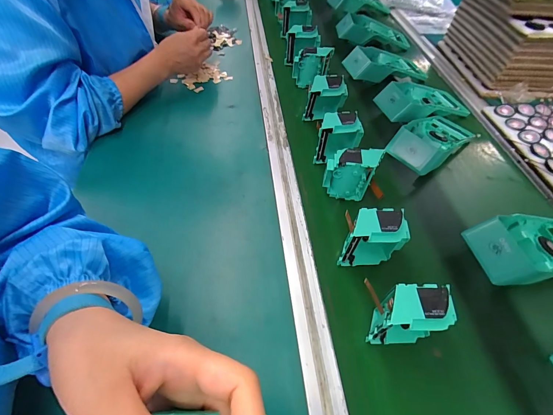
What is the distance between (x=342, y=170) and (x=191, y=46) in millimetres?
386

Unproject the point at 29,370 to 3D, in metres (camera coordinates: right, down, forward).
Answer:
(-0.147, 0.097, 0.170)

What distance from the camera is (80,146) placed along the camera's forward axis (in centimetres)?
47.2

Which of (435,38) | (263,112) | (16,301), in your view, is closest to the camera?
(16,301)

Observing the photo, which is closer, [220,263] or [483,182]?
[220,263]

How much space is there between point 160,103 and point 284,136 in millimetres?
271

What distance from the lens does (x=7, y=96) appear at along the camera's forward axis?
40.0cm

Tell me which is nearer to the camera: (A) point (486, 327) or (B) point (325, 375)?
(B) point (325, 375)

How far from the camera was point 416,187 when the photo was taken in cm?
47.6

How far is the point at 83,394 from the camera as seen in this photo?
13.2 centimetres

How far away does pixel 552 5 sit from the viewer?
21.58 inches

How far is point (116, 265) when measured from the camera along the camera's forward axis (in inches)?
9.61

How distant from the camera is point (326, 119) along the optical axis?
45.3 centimetres

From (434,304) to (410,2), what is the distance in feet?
3.20

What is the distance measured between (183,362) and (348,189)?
0.34 metres

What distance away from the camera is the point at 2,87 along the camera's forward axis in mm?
394

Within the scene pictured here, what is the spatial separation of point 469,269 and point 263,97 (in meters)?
0.46

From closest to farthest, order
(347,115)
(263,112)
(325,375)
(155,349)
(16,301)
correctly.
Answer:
(155,349), (16,301), (325,375), (347,115), (263,112)

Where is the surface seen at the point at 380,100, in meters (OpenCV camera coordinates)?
(0.201, -0.209, 0.557)

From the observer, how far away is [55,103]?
42.8cm

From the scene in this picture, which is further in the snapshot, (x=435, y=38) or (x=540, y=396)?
(x=435, y=38)

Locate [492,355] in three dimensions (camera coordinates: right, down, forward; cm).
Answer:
(23.9, 16.4, 31.7)

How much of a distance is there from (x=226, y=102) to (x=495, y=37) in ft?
1.91
